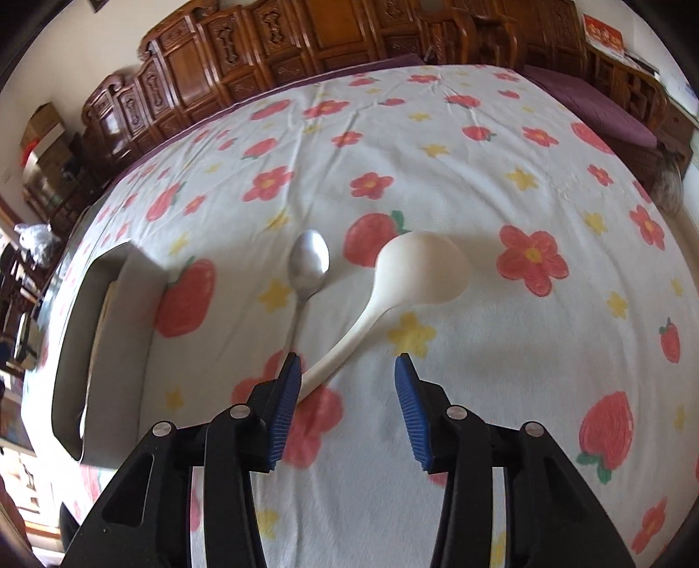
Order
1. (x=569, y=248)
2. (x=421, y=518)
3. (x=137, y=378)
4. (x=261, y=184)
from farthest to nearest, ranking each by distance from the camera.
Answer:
(x=261, y=184)
(x=137, y=378)
(x=569, y=248)
(x=421, y=518)

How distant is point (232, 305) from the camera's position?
7.27 inches

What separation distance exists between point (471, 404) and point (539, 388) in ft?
0.133

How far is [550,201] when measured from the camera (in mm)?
162

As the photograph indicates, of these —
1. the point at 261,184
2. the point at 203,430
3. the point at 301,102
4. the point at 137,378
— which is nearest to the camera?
the point at 203,430

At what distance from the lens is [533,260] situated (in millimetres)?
144

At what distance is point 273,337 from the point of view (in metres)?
0.163

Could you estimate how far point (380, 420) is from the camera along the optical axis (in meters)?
0.126

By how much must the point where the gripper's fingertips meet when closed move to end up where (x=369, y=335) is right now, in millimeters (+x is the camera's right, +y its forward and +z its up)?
(11, 20, 14)

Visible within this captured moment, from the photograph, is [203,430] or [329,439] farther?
[329,439]

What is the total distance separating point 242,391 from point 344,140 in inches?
10.16

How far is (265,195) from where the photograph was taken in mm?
240

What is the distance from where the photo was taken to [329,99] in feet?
1.125

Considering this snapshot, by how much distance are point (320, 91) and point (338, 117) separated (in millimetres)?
159

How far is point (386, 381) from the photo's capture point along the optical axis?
135 mm

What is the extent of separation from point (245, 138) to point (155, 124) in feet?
4.145

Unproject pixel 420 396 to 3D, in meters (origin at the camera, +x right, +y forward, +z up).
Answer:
(0.026, 0.088, -0.036)

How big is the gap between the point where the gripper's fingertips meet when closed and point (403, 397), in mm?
34

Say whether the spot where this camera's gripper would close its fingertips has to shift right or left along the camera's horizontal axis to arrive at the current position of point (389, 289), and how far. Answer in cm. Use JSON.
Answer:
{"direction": "right", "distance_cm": 2.0}

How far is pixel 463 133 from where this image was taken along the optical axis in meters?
0.225

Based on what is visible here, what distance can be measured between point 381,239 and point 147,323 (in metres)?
0.210

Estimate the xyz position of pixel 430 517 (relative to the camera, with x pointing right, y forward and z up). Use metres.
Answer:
(0.041, 0.094, -0.109)

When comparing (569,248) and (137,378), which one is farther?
(137,378)

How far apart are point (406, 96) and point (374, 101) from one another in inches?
1.83

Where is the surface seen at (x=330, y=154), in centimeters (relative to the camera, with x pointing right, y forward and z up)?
(-1.8, 24.9, 14.3)

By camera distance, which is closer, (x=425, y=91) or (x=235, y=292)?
(x=235, y=292)

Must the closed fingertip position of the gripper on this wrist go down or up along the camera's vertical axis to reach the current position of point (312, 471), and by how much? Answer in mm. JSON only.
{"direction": "down", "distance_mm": 57}
